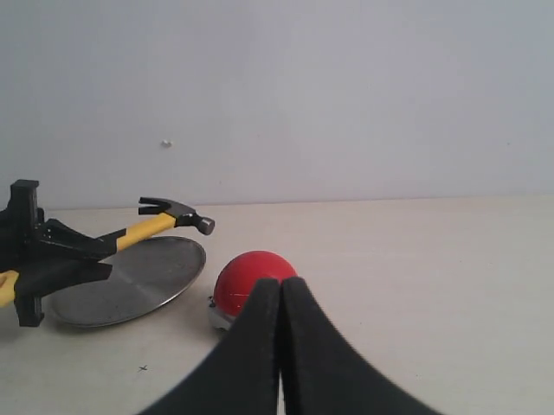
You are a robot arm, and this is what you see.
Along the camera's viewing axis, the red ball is 16.7 inches out.
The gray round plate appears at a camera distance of 23.9 inches.
